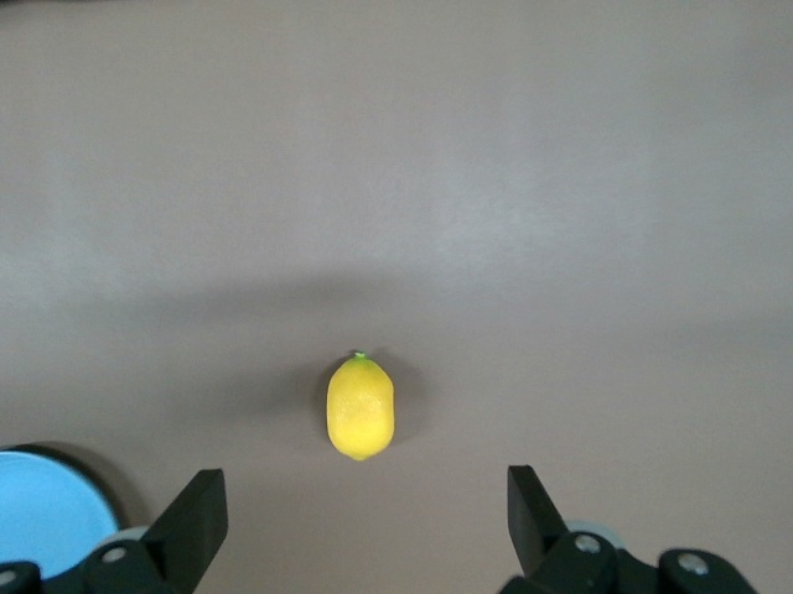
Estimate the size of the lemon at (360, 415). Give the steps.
True span ≈ 9.2 cm
Endpoints: (360, 352), (360, 459)
Span in the image = 459 - 352 = 107 px
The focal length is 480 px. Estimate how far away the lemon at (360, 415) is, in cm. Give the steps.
Distance from the camera = focal length × true span / span in the image = 480 × 9.2 / 107 = 41.3 cm
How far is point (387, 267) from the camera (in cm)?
44.1
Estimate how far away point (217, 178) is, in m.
0.434
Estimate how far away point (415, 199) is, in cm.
43.5
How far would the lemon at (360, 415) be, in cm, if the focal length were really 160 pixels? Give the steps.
Distance from the camera = focal length × true span / span in the image = 160 × 9.2 / 107 = 13.8 cm
